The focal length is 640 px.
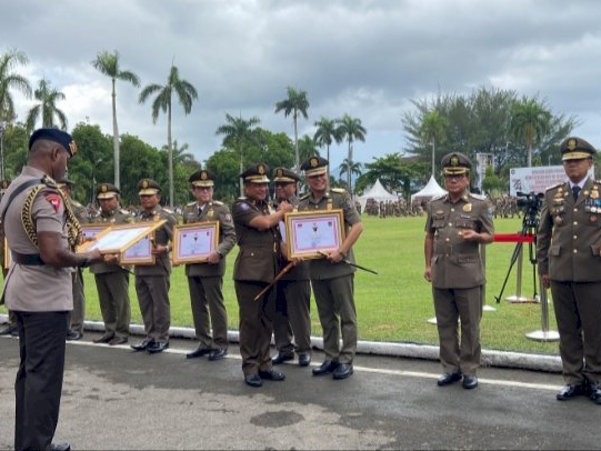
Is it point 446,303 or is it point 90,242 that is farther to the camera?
point 446,303

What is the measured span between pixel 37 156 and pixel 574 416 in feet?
13.6

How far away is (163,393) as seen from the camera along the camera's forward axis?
219 inches

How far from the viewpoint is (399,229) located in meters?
31.3

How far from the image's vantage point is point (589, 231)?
5158mm

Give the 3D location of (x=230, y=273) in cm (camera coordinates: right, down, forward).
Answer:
(-157, 108, 1439)

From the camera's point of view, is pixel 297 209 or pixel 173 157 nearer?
pixel 297 209

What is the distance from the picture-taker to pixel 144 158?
56.5 metres

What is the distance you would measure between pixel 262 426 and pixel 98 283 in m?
3.98

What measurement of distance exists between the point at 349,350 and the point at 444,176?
1.84 metres

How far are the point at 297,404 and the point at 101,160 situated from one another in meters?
52.2

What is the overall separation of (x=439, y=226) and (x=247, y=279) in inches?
71.5

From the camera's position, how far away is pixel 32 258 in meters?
3.95

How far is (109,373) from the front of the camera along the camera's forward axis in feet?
20.6

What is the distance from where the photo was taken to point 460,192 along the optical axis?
5.78 metres

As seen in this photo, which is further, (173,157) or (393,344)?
(173,157)

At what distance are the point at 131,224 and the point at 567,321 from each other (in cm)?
364

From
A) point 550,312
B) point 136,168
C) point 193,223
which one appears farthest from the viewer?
point 136,168

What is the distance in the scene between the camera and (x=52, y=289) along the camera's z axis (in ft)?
13.1

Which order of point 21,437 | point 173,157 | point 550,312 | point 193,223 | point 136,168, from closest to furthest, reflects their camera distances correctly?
point 21,437 < point 193,223 < point 550,312 < point 136,168 < point 173,157

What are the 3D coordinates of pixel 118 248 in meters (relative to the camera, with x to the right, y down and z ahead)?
(-1.22, 0.15, 4.27)

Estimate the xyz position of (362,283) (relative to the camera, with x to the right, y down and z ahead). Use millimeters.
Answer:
(1159, 1088, 11994)

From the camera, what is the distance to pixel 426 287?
37.0ft
